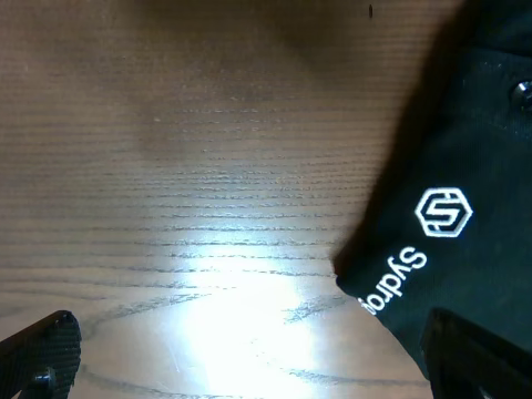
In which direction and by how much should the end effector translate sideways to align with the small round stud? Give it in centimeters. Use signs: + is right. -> 11.0
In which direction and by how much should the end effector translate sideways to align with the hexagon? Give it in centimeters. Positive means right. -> 8.8
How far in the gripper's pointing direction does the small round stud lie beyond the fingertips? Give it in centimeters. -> 7.1
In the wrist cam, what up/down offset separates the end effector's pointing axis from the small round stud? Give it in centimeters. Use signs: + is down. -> -4.9
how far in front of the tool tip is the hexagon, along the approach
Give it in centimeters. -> 6.8
